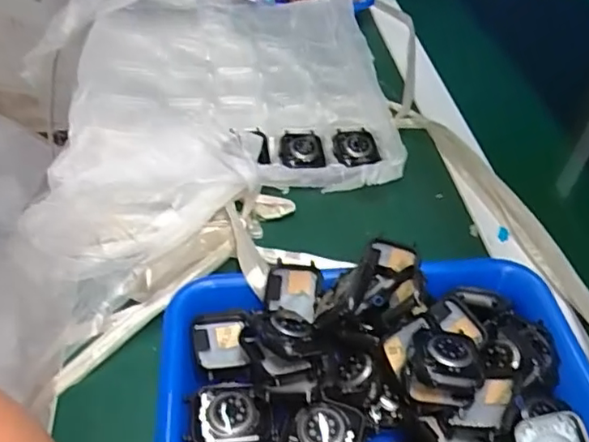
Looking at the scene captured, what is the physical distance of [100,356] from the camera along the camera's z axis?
1.189 ft

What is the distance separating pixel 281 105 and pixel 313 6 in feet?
0.56

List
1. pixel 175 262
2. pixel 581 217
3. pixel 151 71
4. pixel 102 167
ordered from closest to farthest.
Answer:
pixel 175 262, pixel 102 167, pixel 151 71, pixel 581 217

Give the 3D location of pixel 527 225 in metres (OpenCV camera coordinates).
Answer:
(0.182, 0.003, 0.450)

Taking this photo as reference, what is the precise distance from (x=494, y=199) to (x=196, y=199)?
9.31 inches

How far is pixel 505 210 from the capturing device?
0.46 metres

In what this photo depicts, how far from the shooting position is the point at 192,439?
31.0 centimetres

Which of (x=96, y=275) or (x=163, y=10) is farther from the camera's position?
(x=163, y=10)

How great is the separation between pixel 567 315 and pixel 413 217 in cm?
14.1

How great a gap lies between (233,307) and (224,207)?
98 mm

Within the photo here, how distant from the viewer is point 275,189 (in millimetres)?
489

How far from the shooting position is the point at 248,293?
1.248ft

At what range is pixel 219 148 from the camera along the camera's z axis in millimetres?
461

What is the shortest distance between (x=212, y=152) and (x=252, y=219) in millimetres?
62

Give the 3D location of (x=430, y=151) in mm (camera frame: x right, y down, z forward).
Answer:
(122, -62, 521)

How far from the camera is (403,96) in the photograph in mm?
569

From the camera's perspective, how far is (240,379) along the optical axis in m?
0.34

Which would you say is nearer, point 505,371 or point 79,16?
point 505,371

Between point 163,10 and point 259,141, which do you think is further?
point 163,10

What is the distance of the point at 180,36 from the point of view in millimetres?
663

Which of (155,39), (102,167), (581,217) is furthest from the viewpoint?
(581,217)

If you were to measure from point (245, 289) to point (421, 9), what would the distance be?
25.21 inches

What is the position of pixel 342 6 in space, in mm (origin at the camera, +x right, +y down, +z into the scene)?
(56, -249, 685)
